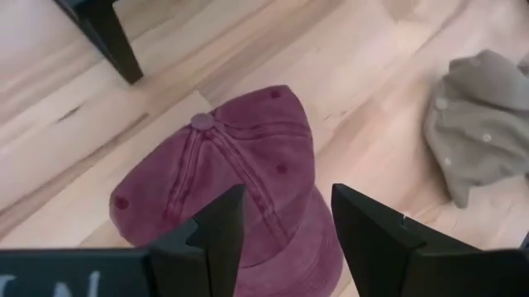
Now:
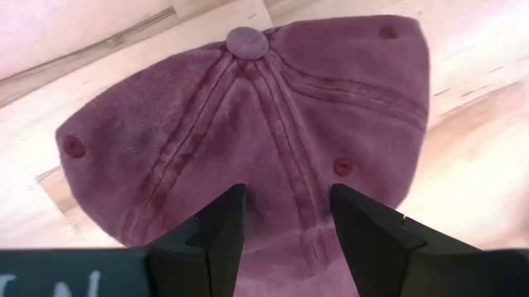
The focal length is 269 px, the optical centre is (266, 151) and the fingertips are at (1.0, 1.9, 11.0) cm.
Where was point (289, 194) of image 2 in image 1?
[248, 195]
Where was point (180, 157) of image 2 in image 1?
[183, 192]
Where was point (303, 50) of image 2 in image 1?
[235, 116]
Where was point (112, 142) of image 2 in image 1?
[143, 195]
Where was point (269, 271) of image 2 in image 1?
[252, 252]
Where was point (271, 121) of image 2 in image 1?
[228, 158]
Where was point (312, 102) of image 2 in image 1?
[251, 141]
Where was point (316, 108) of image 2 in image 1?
[255, 144]
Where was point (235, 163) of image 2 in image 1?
[214, 187]
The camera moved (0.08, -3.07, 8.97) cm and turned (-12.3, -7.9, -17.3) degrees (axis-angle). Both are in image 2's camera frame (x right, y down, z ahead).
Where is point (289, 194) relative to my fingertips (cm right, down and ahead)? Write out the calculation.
Match in image 1: (248, 195)
Lens distortion: small
With the camera's turn undone = (248, 195) rotated by (12.3, 7.9, 17.3) degrees = (281, 136)
Shift in y = 136 - 194 = -58 px
Pixels from centre = 136 - 151 = -15 px
Depth = (focal length * move down - pixels from centre * move ahead) / shift = (269 * (-3.07) - (-15) * 8.97) / (-58) = (-825.83 - (-134.55)) / (-58) = -691.28 / (-58) = 11.9 cm
Right of the camera = (x - centre x) * depth / focal length = (289 - 266) * 11.9 / 269 = 1.0 cm
Down from the camera = (y - centre y) * depth / focal length = (194 - 151) * 11.9 / 269 = 1.9 cm
Offset = (right, down, depth) - fingertips = (1.0, 1.9, 11.9) - (1.0, 1.9, 11.0) = (0.0, 0.0, 0.9) cm
Would the fingertips close on that exact spot? maybe
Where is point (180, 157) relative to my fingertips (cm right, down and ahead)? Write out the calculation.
Match in image 1: (183, 192)
Lens distortion: small
With the camera's turn undone = (183, 192) rotated by (12.3, 7.9, 17.3) degrees = (222, 114)
Shift in y = 114 - 157 = -43 px
Pixels from centre = 114 - 151 = -37 px
Depth = (focal length * move down - pixels from centre * move ahead) / shift = (269 * (-3.07) - (-37) * 8.97) / (-43) = (-825.83 - (-331.89)) / (-43) = -493.94 / (-43) = 11.5 cm
Right of the camera = (x - centre x) * depth / focal length = (180 - 266) * 11.5 / 269 = -3.7 cm
Down from the camera = (y - centre y) * depth / focal length = (157 - 151) * 11.5 / 269 = 0.3 cm
Offset = (right, down, depth) - fingertips = (-3.7, 0.3, 11.5) - (1.0, 1.9, 11.0) = (-4.7, -1.6, 0.5) cm
Would the fingertips close on that exact spot? maybe
